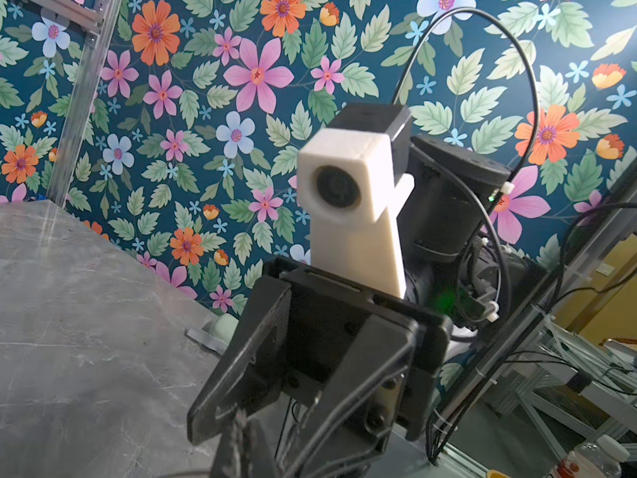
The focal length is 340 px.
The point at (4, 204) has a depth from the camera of 23.7 in.
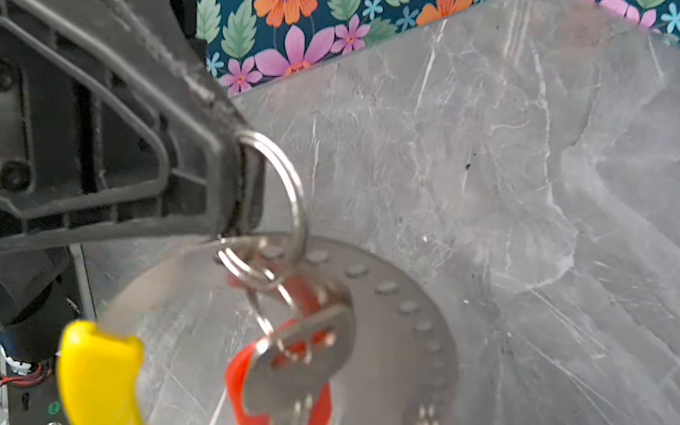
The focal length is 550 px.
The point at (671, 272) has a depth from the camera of 19.8 in.
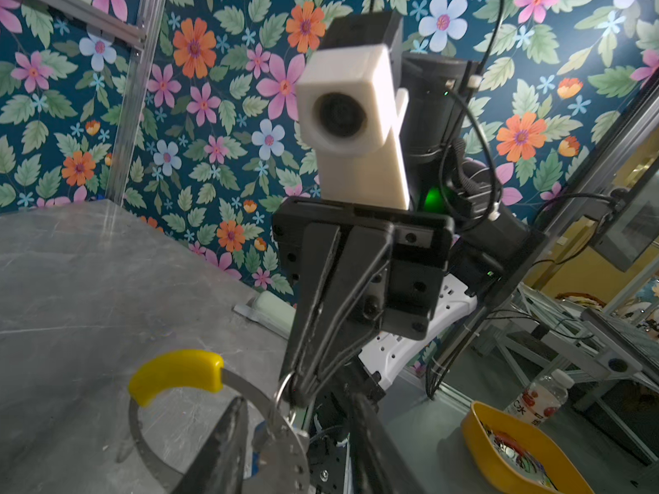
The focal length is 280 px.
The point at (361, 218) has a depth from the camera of 6.1 in.
